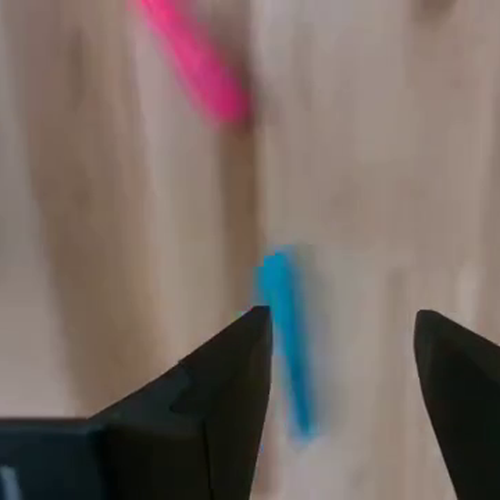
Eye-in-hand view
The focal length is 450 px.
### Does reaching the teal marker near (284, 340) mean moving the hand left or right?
left

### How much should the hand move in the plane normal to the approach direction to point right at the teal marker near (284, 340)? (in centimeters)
You'd move 2.2 centimeters left and 4.3 centimeters down.

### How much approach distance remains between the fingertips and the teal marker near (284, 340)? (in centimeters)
About 6.8 centimeters, forward only.

